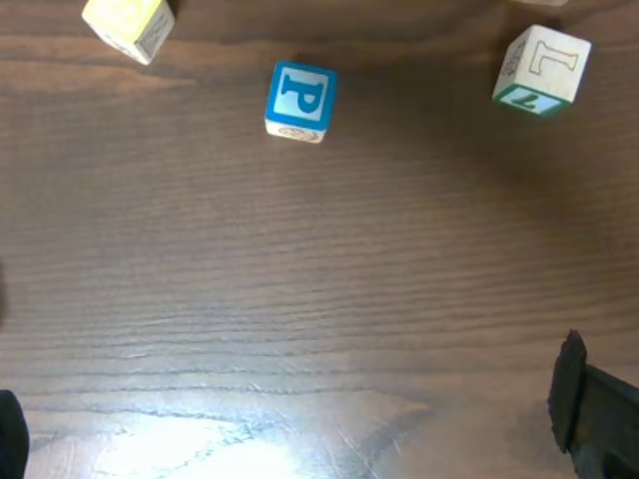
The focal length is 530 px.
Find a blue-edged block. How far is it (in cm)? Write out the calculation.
Position in the image: (301, 101)
Edge pixels: (268, 95), (332, 108)
Apparent size = sqrt((332 - 268)^2 + (108 - 95)^2) = 65 px
True size ≈ 3.1 cm
Depth = focal length * true size / apparent size = 530 * 3.1 / 65 = 25.3 cm
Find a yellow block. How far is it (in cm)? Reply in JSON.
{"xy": [125, 2], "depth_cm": 25.1}
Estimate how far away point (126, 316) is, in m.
0.28
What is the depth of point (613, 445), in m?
0.08
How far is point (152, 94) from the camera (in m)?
0.28
